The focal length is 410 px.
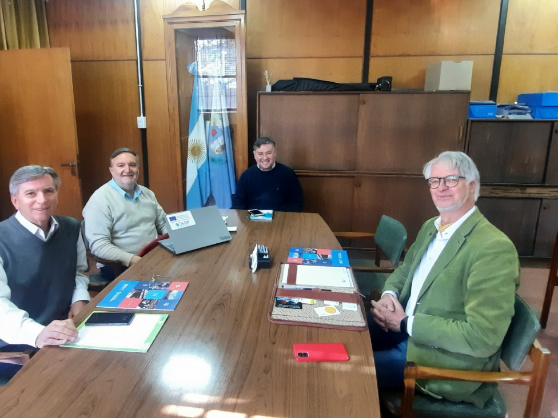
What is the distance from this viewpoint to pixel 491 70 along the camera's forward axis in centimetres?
384

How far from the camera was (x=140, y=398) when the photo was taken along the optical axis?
0.99m

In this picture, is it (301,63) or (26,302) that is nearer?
(26,302)

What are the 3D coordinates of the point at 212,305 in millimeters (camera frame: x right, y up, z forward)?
(-238, -346, 1465)

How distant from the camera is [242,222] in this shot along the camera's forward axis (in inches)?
101

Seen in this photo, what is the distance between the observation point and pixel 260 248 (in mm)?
1898

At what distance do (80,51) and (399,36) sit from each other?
10.1 feet

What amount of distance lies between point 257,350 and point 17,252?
102 cm

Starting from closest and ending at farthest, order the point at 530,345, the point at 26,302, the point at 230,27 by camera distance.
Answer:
1. the point at 530,345
2. the point at 26,302
3. the point at 230,27

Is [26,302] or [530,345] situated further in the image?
[26,302]

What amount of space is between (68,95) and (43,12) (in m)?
1.12

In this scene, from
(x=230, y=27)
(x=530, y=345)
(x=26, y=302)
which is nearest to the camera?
(x=530, y=345)

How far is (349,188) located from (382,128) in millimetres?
588

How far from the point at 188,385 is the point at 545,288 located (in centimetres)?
341

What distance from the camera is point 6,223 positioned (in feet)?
5.02

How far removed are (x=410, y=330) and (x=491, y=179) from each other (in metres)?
2.75

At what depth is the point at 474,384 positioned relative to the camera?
4.47 ft

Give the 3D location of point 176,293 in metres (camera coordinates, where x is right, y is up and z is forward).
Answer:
(-0.39, -0.32, 1.54)

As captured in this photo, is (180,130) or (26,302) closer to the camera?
(26,302)

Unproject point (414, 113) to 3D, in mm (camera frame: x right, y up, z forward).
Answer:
(1130, 804, 3527)

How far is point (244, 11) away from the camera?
337 centimetres

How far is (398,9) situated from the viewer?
148 inches

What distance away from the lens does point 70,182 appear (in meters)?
3.61
